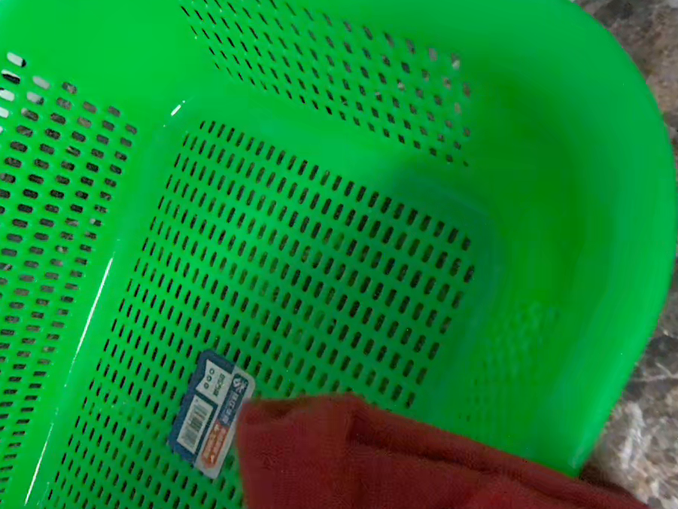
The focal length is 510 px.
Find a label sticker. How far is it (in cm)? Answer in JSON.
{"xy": [223, 388], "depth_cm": 25.5}
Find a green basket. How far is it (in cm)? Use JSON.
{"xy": [283, 143], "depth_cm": 24.7}
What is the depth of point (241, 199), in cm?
25.7
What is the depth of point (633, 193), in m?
0.117
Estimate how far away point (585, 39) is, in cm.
12.0
